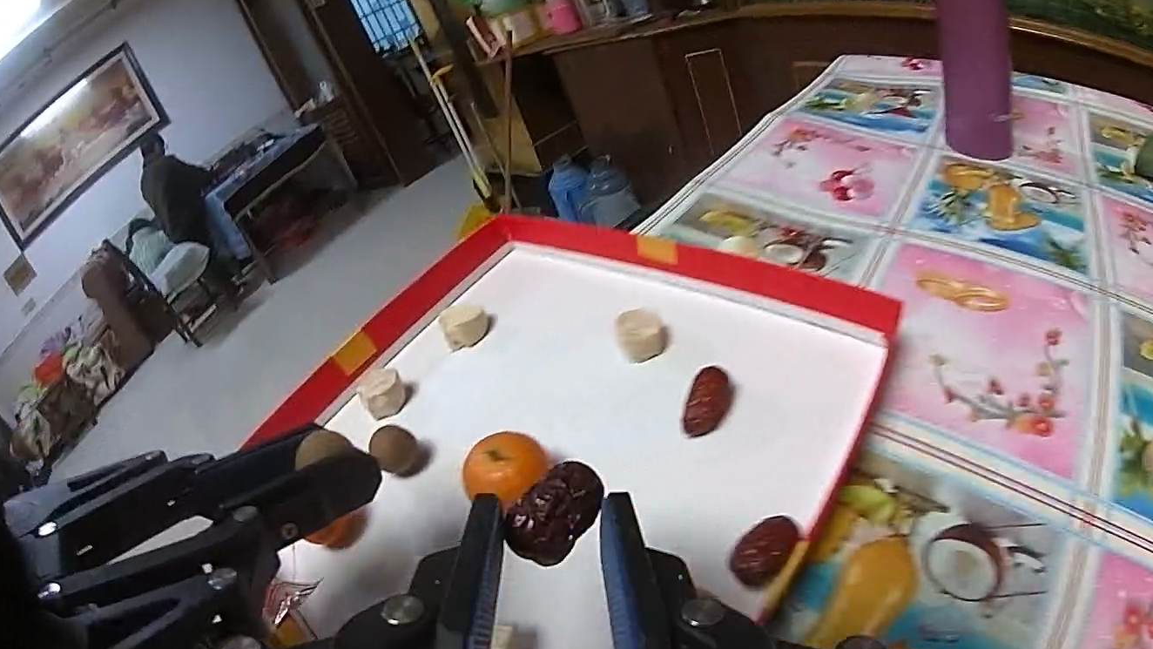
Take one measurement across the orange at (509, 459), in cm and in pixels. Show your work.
Real size ~ 3.1 cm
Opposite edges: (473, 496), (531, 438)
Size in the image = sqrt((531 - 473)**2 + (496 - 438)**2) = 82 px
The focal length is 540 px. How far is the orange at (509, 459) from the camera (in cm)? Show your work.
Depth = focal length * real size / size in the image = 540 * 3.1 / 82 = 20.4 cm
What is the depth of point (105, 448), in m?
2.515
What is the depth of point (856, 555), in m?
0.158
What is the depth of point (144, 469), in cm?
14.7
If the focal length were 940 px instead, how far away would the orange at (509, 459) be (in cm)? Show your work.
Depth = focal length * real size / size in the image = 940 * 3.1 / 82 = 35.5 cm
